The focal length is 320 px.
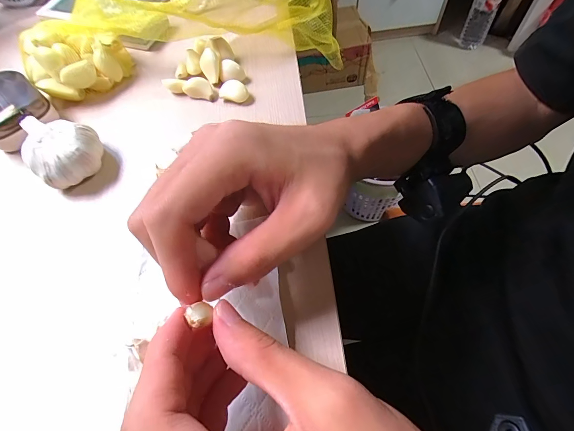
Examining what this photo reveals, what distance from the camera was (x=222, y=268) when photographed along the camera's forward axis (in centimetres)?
13.4

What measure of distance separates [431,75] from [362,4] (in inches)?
18.48

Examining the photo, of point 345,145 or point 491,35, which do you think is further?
point 491,35

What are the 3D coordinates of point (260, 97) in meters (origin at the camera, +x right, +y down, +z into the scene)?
(-0.022, -0.098, 0.264)

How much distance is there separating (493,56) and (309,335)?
187.9cm

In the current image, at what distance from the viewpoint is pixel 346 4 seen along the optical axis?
1458 mm

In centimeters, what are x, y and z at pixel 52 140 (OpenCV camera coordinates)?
(-15.5, -4.9, 20.9)

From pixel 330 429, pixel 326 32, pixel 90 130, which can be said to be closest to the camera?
pixel 330 429

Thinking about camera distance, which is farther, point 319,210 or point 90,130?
point 90,130

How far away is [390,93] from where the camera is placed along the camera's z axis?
4.908ft

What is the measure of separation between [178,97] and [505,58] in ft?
5.938

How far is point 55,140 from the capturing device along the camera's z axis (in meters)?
0.210

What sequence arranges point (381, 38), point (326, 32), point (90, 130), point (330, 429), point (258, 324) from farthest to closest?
point (381, 38) > point (326, 32) > point (90, 130) > point (258, 324) > point (330, 429)

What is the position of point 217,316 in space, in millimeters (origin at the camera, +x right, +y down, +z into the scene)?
(-29, 41, 130)

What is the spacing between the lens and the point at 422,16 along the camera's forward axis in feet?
4.987

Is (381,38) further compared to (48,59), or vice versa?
(381,38)

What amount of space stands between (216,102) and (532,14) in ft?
5.803

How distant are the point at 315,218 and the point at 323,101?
1373 mm

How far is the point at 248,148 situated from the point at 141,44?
9.67 inches

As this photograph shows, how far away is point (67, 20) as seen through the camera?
310 millimetres

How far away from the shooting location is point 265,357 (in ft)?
0.391

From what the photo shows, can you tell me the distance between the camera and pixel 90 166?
8.58 inches

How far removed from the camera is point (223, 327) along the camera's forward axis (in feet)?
0.416
